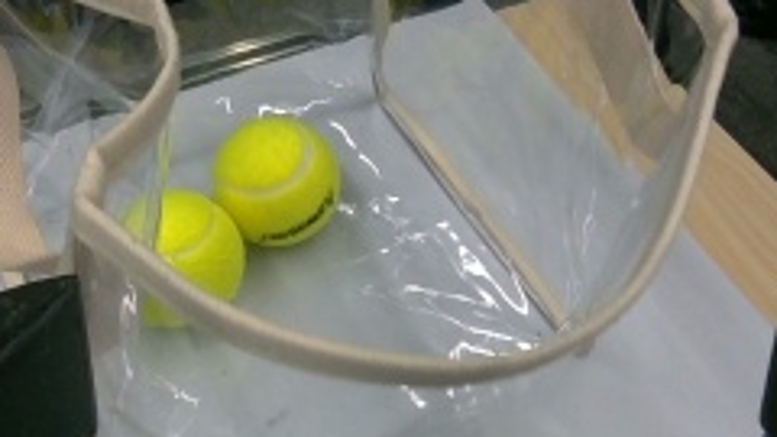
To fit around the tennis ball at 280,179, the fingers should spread seven centimetres.
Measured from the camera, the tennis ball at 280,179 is thirty-five centimetres away.
